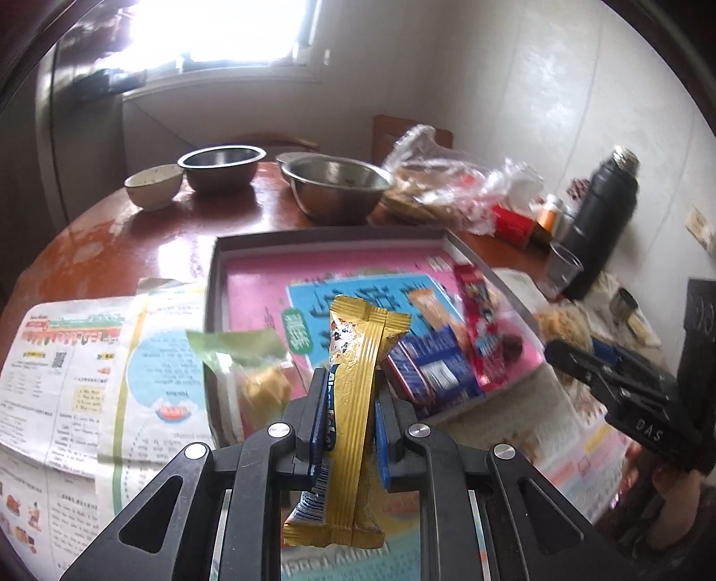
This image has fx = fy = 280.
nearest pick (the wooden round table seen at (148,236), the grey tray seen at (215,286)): grey tray
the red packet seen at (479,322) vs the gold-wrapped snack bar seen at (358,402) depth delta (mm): 117
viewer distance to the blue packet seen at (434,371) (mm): 189
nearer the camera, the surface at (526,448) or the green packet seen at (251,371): green packet seen at (251,371)
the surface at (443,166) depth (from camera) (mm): 410
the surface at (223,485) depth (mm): 62
